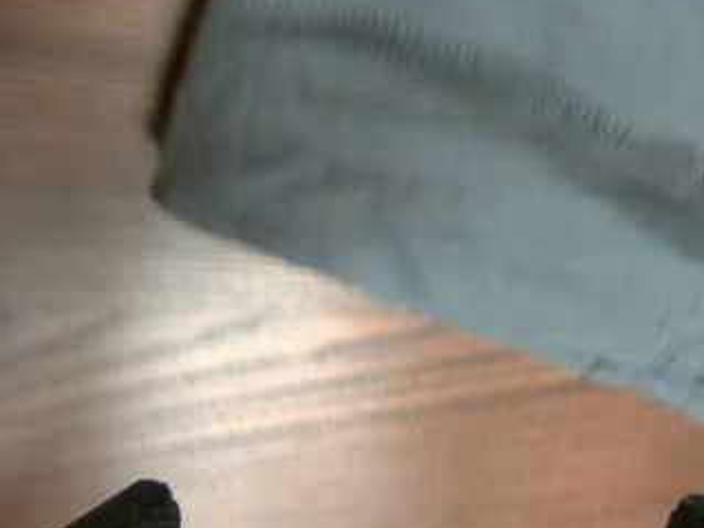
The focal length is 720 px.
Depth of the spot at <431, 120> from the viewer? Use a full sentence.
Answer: The distance from the camera to the spot at <431, 120> is 0.193 m.
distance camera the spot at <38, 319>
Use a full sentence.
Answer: In this image, the depth of the spot at <38, 319> is roughly 0.249 m.
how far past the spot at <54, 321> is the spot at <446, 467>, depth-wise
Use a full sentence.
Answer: The additional distance from the camera to the spot at <446, 467>, beyond the spot at <54, 321>, is 0.071 m.
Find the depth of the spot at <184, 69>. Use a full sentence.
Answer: The camera is separated from the spot at <184, 69> by 0.218 m.
